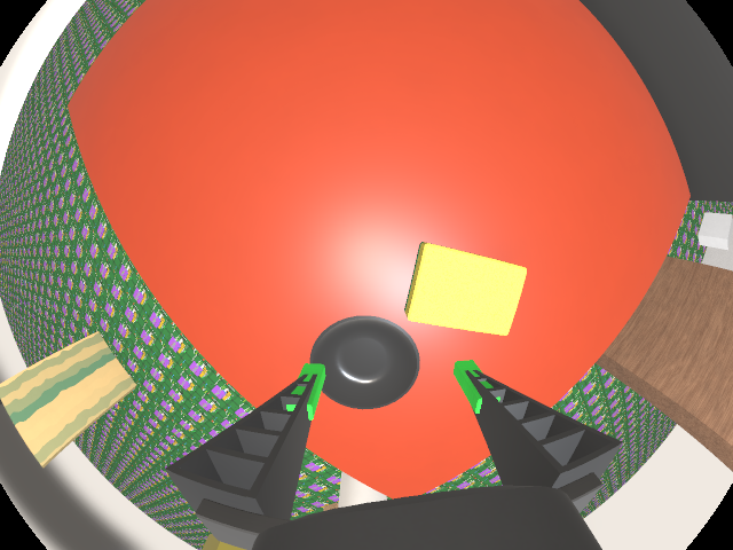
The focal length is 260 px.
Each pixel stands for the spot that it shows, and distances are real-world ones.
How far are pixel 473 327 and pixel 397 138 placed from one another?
196 millimetres

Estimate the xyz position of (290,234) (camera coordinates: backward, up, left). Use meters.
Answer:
(-0.246, 0.040, 0.074)

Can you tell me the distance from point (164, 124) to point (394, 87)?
11.03 inches

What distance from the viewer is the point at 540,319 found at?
0.26 m

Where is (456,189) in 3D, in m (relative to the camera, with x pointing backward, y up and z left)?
(-0.237, 0.083, -0.088)

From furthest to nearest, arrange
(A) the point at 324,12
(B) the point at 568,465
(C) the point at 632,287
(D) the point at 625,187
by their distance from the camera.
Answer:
(C) the point at 632,287, (D) the point at 625,187, (A) the point at 324,12, (B) the point at 568,465

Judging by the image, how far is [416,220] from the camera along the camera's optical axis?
0.796ft

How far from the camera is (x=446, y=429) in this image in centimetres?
28.9

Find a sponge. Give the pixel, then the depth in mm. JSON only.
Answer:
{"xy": [464, 290], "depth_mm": 229}

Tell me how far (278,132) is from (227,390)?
3.795 feet

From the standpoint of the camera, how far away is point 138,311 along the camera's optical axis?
936 millimetres

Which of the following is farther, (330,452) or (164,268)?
(330,452)

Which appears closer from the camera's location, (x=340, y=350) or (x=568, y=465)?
(x=568, y=465)

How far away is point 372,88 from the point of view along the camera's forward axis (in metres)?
0.22

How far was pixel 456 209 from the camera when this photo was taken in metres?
0.24

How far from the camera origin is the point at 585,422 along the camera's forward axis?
106.6 centimetres

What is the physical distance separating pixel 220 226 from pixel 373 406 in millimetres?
249

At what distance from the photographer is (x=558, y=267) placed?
0.820 feet

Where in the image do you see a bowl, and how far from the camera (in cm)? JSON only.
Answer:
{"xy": [367, 361], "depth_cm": 26.5}
